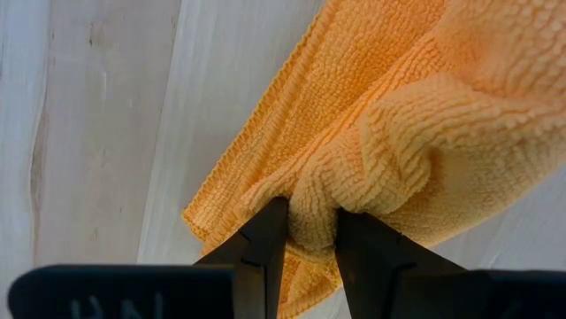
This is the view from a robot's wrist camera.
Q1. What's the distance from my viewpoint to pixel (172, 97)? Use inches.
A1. 4.5 in.

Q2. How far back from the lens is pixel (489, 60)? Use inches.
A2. 3.3 in.

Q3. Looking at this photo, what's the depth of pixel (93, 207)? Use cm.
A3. 12.9 cm.

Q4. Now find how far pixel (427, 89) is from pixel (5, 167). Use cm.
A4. 17.2 cm.

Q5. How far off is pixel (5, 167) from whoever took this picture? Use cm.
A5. 12.5 cm.

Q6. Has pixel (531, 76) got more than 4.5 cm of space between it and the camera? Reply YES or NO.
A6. YES.

